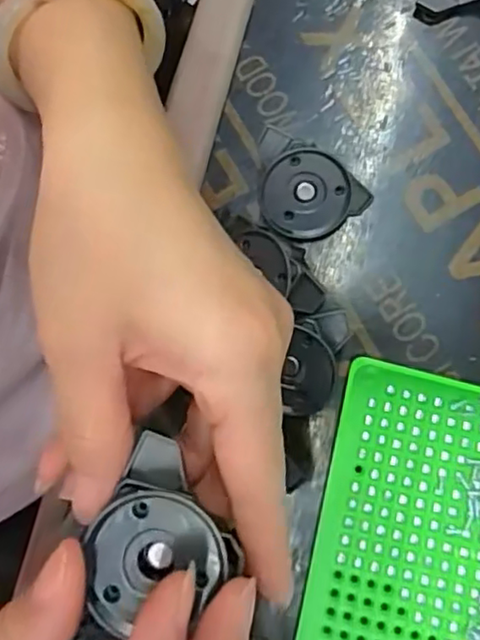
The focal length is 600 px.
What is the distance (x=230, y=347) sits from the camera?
173mm

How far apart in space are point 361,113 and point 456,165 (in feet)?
0.18

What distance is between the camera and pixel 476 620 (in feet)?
0.88

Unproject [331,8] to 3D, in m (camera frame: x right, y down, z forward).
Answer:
(0.048, -0.163, 0.287)

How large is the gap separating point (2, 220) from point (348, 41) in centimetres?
18.4

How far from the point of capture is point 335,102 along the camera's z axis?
287 mm

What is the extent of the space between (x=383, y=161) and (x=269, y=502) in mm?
170

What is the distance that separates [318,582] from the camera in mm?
280

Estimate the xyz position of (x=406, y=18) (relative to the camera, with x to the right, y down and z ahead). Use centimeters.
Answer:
(8.6, -15.6, 28.0)

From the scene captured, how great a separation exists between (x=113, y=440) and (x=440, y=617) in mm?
166

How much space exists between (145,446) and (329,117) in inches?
6.95

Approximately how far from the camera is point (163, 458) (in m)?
0.21

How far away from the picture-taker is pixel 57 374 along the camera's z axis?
0.600 ft

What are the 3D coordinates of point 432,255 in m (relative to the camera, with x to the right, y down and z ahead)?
(0.093, -0.032, 0.281)

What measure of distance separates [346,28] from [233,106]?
0.234 feet

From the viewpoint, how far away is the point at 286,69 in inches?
11.45

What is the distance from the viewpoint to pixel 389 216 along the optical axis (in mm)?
284

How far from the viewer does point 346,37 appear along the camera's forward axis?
28.5cm

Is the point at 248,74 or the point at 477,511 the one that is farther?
the point at 248,74
